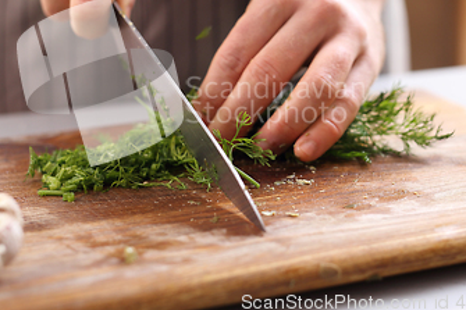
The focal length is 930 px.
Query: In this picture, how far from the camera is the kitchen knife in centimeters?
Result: Approx. 58.6 cm
